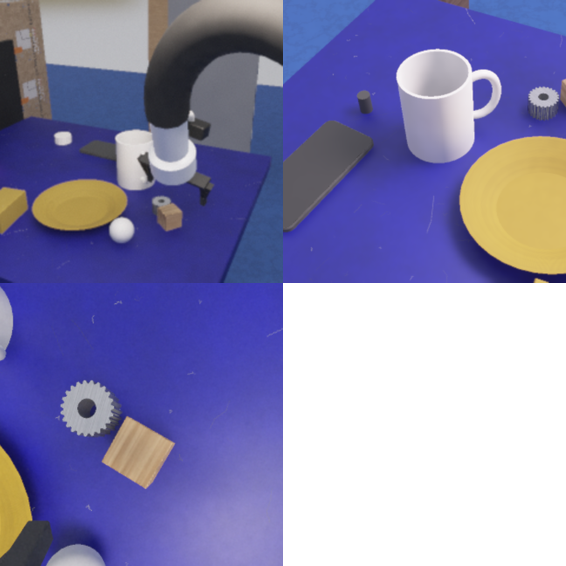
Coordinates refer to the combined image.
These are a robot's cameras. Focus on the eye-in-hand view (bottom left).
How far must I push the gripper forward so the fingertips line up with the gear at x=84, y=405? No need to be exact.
About 4 inches.
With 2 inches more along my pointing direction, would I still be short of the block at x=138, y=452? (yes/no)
Yes.
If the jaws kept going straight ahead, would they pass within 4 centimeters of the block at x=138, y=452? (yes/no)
Yes.
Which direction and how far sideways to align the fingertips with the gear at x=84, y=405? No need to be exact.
Left: 2 inches.
